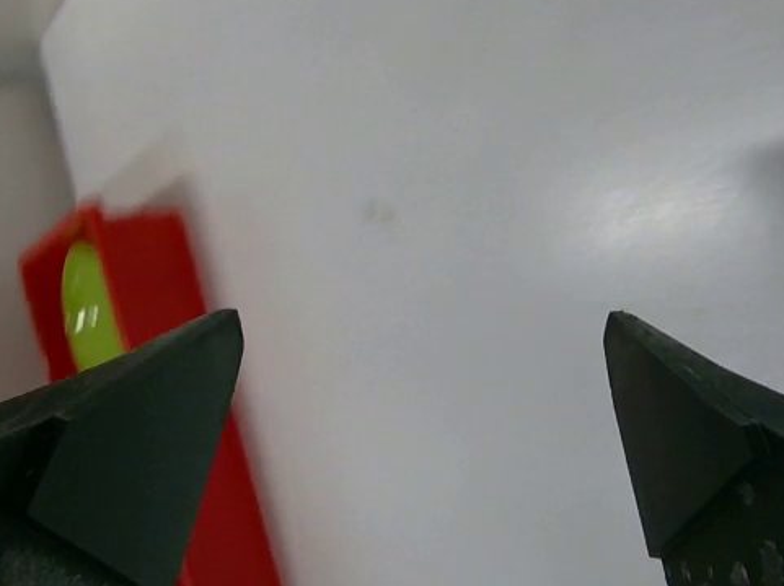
* **remaining TCP advance to the bin at [154, 272] (inches):** 9
* **the bin at [154, 272] left-right relation to gripper:** left
